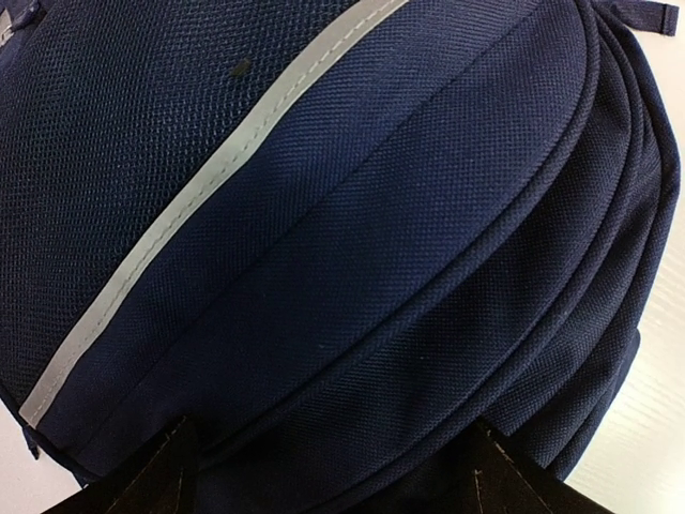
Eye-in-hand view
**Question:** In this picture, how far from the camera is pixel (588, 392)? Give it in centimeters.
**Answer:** 8.4 cm from the camera.

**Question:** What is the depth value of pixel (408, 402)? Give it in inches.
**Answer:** Approximately 3.5 in.

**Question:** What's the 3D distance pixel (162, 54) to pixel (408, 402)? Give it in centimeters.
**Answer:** Around 10.5 cm, point to point.

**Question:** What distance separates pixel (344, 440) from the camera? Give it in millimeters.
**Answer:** Roughly 88 mm from the viewpoint.

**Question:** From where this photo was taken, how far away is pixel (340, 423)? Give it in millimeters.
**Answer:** About 90 mm.

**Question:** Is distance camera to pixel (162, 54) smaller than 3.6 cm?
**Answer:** no

